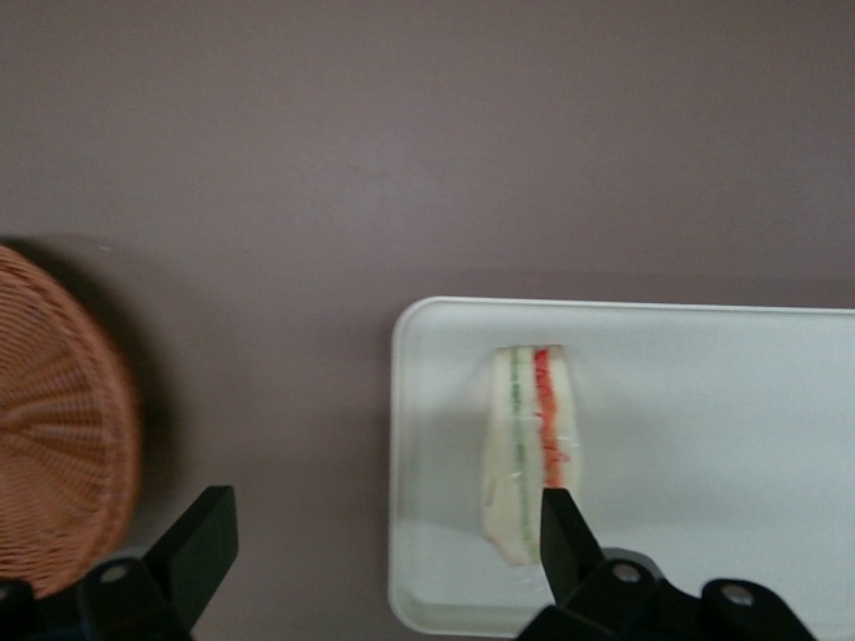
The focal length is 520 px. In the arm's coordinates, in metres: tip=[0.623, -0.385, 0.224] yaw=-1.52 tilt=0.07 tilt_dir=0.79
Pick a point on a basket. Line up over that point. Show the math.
Basket: at (55, 428)
Where the gripper would land: (427, 364)
Gap right in the image ≈ -0.281 m
Gap up in the image ≈ -0.047 m
Image right, in the arm's axes = (cos(yaw), sin(yaw)) = (cos(-1.52), sin(-1.52)) = (0.051, -0.999)
Image up, in the arm's axes = (-sin(yaw), cos(yaw)) = (0.999, 0.051)
Move = gap right × image right + gap up × image up = -0.281 × (0.051, -0.999) + (-0.047) × (0.999, 0.051) = (-0.061, 0.278) m
Target = tip + move = (0.623, -0.385) + (-0.061, 0.278) = (0.562, -0.107) m
Length of the move = √((-0.061)² + 0.278²) = 0.285 m
Lined up already (within 0.02 m)? 0.285 ≥ 0.02, so no
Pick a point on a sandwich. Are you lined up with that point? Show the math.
Sandwich: at (529, 448)
Where the gripper would land: (427, 364)
Gap right in the image ≈ 0.071 m
Gap up in the image ≈ -0.055 m
Image right, in the arm's axes = (cos(yaw), sin(yaw)) = (cos(-1.52), sin(-1.52)) = (0.051, -0.999)
Image up, in the arm's axes = (-sin(yaw), cos(yaw)) = (0.999, 0.051)
Move = gap right × image right + gap up × image up = 0.071 × (0.051, -0.999) + (-0.055) × (0.999, 0.051) = (-0.051, -0.074) m
Target = tip + move = (0.623, -0.385) + (-0.051, -0.074) = (0.572, -0.459) m
Length of the move = √((-0.051)² + (-0.074)²) = 0.090 m
Lined up (within 0.02 m)? 0.090 ≥ 0.02, so no
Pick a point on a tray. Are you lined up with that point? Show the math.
Tray: at (707, 401)
Where the gripper would land: (427, 364)
Gap right in the image ≈ 0.206 m
Gap up in the image ≈ -0.028 m
Image right, in the arm's axes = (cos(yaw), sin(yaw)) = (cos(-1.52), sin(-1.52)) = (0.051, -0.999)
Image up, in the arm's axes = (-sin(yaw), cos(yaw)) = (0.999, 0.051)
Move = gap right × image right + gap up × image up = 0.206 × (0.051, -0.999) + (-0.028) × (0.999, 0.051) = (-0.017, -0.207) m
Target = tip + move = (0.623, -0.385) + (-0.017, -0.207) = (0.606, -0.592) m
Length of the move = √((-0.017)² + (-0.207)²) = 0.208 m
Lined up (within 0.02 m)? 0.208 ≥ 0.02, so no
